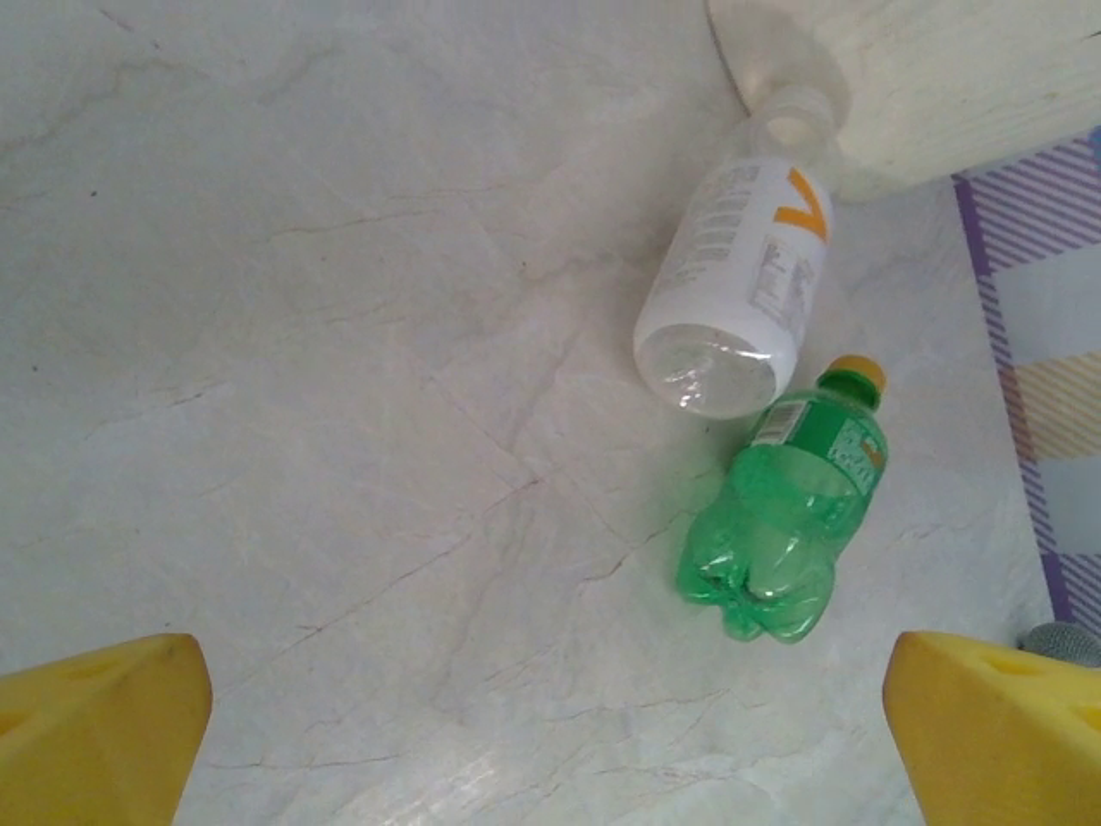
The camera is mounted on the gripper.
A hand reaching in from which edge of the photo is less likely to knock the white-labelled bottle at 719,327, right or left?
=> left
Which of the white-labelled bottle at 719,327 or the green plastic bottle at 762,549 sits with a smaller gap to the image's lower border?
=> the green plastic bottle
